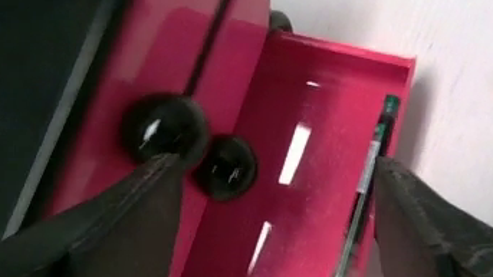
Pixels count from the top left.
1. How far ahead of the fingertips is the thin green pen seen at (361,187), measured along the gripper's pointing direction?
8.1 cm
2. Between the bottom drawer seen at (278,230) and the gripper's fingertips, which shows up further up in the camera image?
The gripper's fingertips
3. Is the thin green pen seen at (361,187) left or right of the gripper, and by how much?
Right: 4.1 cm
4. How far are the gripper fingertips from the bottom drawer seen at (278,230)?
17.6 cm
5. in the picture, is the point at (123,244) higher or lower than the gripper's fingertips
Lower
